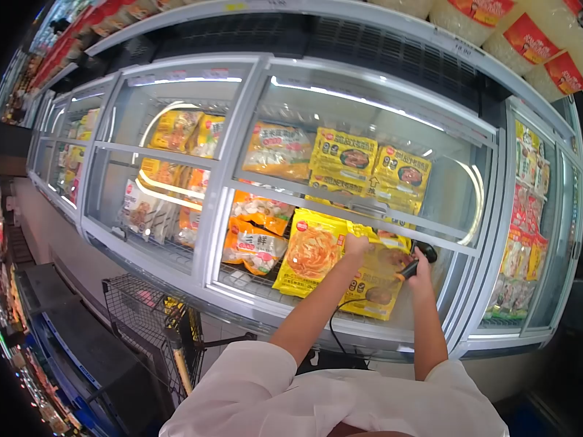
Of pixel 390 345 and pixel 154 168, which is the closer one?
pixel 390 345

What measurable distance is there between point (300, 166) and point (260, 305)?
22.28 inches

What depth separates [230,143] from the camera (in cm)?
52.0

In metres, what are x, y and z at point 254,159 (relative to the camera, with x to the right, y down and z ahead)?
(-0.154, -0.238, 0.888)

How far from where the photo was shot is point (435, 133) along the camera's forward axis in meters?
0.630

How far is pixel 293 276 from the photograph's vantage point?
740 mm

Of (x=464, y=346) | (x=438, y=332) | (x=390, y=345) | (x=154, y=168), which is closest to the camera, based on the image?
(x=438, y=332)

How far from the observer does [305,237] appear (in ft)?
2.464

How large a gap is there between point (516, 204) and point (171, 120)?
1794 millimetres

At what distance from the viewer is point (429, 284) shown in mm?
454

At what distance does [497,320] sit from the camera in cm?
48.6

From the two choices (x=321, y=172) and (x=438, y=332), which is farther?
(x=321, y=172)

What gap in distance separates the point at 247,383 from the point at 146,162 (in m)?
1.067

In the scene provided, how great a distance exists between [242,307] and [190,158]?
16.20 inches

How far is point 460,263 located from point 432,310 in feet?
0.659

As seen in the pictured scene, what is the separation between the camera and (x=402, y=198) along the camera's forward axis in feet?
2.460

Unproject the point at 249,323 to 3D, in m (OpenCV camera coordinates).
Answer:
(-0.138, 0.328, 0.638)

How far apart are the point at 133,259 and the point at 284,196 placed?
47.6cm

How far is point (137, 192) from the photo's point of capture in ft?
2.721

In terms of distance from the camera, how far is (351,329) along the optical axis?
1.647 feet

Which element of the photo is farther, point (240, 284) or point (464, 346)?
point (240, 284)

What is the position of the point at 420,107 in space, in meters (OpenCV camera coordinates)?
(0.336, -0.300, 0.466)

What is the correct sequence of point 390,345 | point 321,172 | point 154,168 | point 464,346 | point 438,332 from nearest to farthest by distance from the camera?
point 438,332
point 464,346
point 390,345
point 321,172
point 154,168
